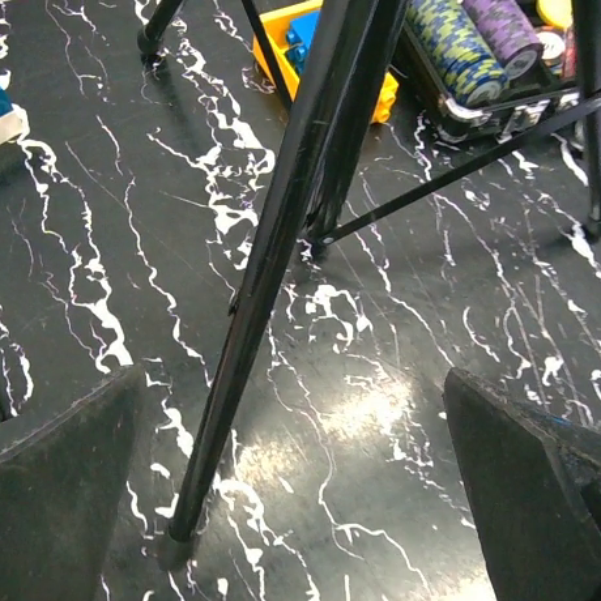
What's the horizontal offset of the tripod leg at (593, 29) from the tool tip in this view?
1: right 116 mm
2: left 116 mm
1
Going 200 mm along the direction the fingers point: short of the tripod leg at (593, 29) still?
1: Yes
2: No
2
